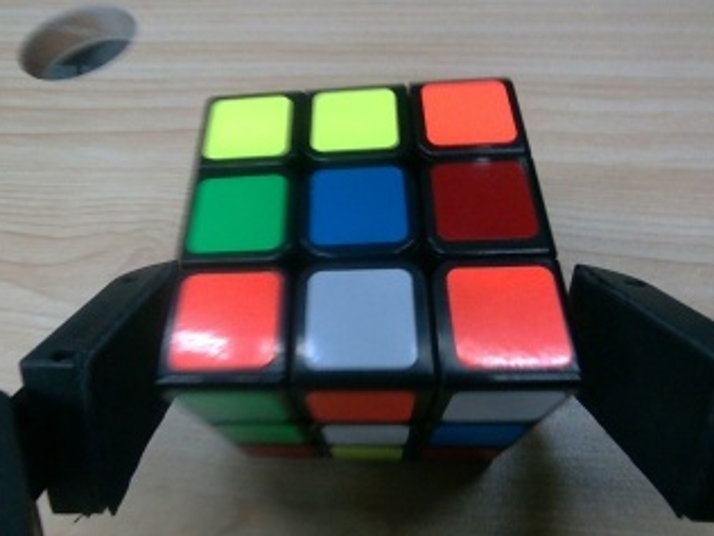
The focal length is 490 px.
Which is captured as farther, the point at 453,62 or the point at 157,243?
the point at 453,62

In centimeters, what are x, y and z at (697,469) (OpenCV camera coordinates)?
(4.5, 2.7, 6.8)

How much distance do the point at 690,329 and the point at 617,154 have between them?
95 mm

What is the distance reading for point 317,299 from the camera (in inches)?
2.40

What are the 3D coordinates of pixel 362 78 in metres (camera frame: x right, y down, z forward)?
(0.002, -0.067, 0.175)

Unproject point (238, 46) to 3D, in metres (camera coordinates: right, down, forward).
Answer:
(-0.046, -0.086, 0.188)

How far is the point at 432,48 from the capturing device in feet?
0.59

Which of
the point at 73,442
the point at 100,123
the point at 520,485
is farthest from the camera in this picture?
the point at 100,123

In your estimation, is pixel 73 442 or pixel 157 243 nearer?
pixel 73 442

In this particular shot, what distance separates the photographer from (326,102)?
0.08m

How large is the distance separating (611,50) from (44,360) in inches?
7.56

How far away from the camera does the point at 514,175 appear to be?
6.8cm

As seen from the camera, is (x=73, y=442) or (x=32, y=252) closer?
(x=73, y=442)

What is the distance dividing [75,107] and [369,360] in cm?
17.5

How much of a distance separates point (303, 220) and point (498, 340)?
0.03 metres

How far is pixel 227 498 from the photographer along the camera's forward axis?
10.7 centimetres

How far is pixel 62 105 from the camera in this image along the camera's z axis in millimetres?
177

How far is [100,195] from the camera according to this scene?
153 millimetres

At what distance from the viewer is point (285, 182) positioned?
7.0 cm

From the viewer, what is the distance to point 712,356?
66mm

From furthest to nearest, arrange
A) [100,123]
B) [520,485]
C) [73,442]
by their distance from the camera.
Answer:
[100,123], [520,485], [73,442]

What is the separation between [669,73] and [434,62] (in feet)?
0.25
